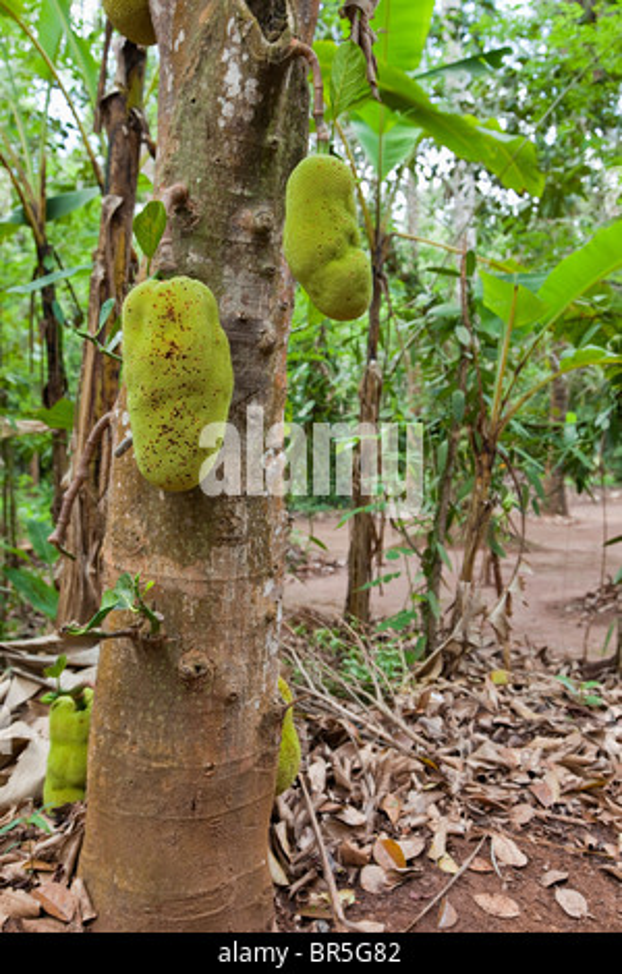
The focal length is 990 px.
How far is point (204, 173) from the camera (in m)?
1.829
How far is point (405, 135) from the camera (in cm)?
348.5
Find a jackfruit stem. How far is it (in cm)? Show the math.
Pixel: (316, 88)
Endpoints: (297, 38), (326, 144)
Size in the image = √((326 - 297)² + (144 - 38)²) = 110 px
True size ≈ 18.8 cm
Distance = focal length · true size / size in the image = 990 · 18.8 / 110 = 169.2 cm
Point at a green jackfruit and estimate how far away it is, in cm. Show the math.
Pixel: (175, 378)
Endpoints: (173, 278), (177, 490)
Size in the image = √((177 - 173)² + (490 - 278)²) = 212 px
True size ≈ 34.9 cm
Distance = focal length · true size / size in the image = 990 · 34.9 / 212 = 163.0 cm
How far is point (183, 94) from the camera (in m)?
1.846
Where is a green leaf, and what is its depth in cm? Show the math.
Pixel: (463, 133)
Endpoints: (378, 79), (542, 183)
Size in the image = √((542 - 378)² + (183 - 79)²) = 194 px
True size ≈ 65.6 cm
Distance = focal length · true size / size in the image = 990 · 65.6 / 194 = 334.8 cm
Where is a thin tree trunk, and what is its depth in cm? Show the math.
Pixel: (98, 361)
Endpoints: (77, 618), (131, 46)
Size in the image = √((131 - 77)² + (618 - 46)²) = 575 px
True size ≈ 162.4 cm
Distance = focal length · true size / size in the image = 990 · 162.4 / 575 = 279.6 cm
